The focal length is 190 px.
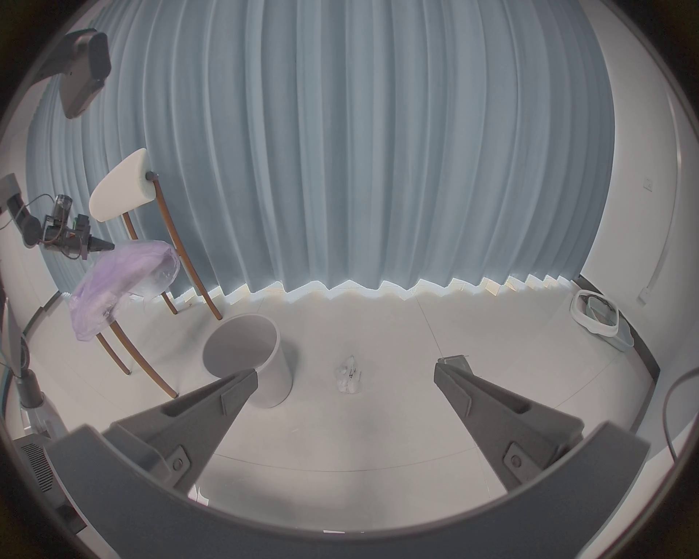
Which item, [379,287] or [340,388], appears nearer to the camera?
[340,388]

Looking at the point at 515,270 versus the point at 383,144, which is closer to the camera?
the point at 383,144

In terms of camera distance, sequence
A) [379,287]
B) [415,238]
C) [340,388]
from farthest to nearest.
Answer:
[379,287]
[415,238]
[340,388]

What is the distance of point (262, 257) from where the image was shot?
84.7cm

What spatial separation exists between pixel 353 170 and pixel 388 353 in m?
0.695

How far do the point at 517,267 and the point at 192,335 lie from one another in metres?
1.685

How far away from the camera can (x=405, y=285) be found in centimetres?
88.6

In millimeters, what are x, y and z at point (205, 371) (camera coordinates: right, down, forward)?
(-329, 210, 342)

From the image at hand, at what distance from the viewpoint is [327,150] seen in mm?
565

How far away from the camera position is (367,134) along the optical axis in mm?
554

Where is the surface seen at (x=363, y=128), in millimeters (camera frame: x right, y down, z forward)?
(55, -533, 549)

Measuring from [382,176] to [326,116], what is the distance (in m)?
0.283

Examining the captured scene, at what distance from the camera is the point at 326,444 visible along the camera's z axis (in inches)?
15.72

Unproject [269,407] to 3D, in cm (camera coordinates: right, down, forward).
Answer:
(-23.5, 38.1, 47.3)

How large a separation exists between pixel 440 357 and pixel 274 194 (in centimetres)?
85.7

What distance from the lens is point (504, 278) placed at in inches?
32.85

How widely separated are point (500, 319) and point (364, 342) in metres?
0.657

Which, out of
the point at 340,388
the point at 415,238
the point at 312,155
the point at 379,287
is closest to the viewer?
the point at 340,388

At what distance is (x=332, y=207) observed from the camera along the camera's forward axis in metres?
0.700

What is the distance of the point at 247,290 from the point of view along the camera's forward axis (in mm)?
964

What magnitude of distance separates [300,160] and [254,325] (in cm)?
62.0

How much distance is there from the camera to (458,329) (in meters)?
0.703

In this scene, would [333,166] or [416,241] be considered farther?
[416,241]
